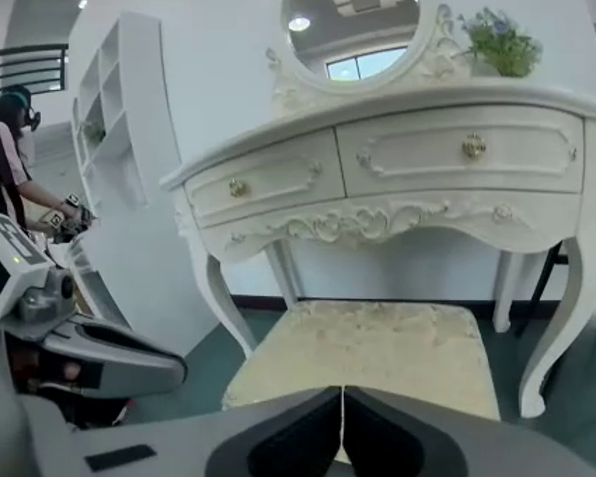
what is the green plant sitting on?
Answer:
the white dressing table
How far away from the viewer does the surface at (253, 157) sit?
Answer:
Roughly 40.7 centimetres.
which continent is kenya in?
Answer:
kenya is in africa.
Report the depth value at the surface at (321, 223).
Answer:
Roughly 38.4 centimetres.
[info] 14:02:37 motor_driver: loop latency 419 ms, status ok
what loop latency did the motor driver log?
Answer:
419 ms
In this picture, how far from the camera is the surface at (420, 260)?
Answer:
Roughly 71.9 centimetres.
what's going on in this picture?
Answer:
a gripper is facing a white carved dressing table with a mirror and a cream seat, while a person stands off to the left by some shelves.
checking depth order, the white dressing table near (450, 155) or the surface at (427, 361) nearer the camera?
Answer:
The surface at (427, 361).
